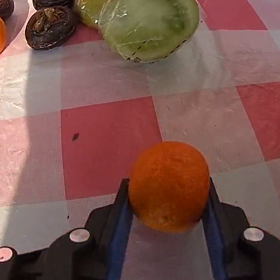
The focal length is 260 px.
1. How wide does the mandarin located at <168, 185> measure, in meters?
0.032 m.
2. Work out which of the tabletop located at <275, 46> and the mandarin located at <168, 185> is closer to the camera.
The mandarin.
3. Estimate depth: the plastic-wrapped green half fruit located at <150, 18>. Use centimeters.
14.9 cm.
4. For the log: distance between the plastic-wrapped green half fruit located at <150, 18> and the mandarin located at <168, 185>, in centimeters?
10.3 cm.
